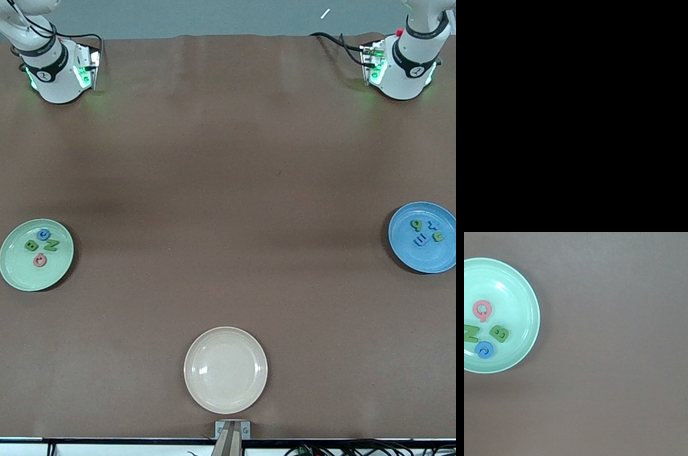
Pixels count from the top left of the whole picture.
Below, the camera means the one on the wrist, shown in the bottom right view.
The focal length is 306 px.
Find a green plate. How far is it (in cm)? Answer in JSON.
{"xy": [518, 297], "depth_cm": 53.8}
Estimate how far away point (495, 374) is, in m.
0.587
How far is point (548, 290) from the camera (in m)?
0.541
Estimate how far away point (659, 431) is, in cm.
63.5
